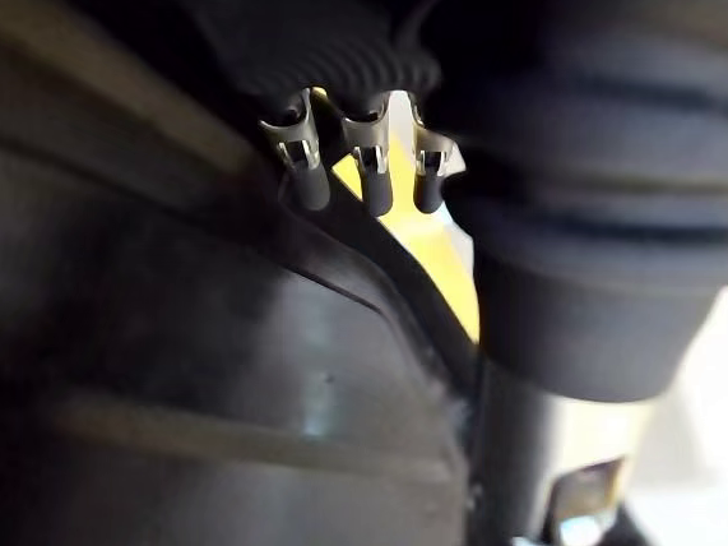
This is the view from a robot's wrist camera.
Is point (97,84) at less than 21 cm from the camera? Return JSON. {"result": true}
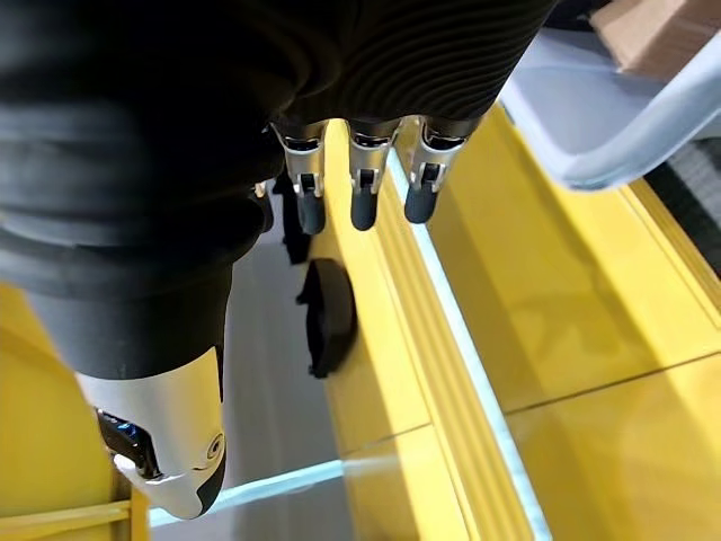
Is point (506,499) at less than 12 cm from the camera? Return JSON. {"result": false}
